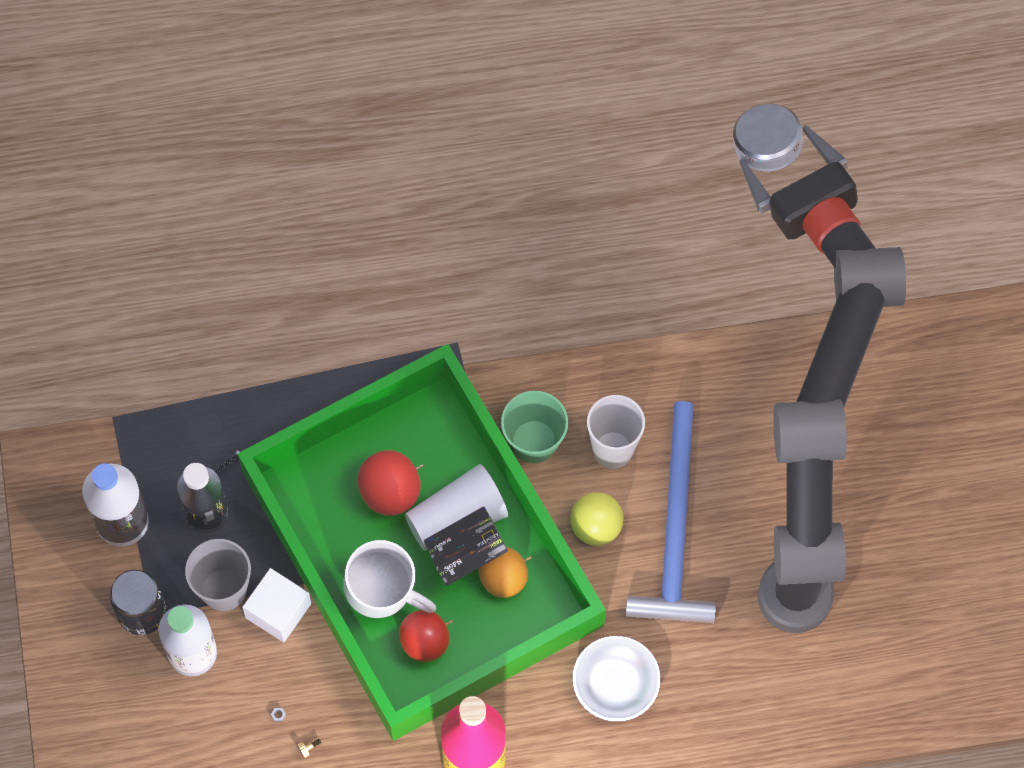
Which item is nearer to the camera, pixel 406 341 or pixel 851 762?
pixel 851 762

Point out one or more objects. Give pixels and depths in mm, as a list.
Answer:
- can (768, 137): 3794 mm
- bottle (115, 504): 3720 mm

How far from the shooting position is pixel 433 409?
3.912 m

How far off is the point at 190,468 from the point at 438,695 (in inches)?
16.09

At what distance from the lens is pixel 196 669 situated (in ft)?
12.362

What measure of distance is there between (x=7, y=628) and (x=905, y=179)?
154.8cm

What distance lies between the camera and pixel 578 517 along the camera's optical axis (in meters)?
3.808

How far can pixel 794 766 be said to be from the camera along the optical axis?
12.334 feet

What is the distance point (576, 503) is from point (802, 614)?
31.3 centimetres

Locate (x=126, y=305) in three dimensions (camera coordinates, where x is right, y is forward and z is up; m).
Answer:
(-0.594, 4.715, 0.121)

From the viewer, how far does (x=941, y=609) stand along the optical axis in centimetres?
382.8

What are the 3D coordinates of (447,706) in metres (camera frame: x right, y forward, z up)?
(-0.079, 3.756, -0.396)

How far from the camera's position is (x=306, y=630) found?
3.815 metres

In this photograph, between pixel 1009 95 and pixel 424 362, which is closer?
pixel 424 362

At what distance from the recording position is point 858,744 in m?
3.769

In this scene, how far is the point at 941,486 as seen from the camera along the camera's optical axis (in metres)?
3.884

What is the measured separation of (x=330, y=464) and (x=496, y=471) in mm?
211

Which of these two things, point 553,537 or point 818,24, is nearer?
point 553,537
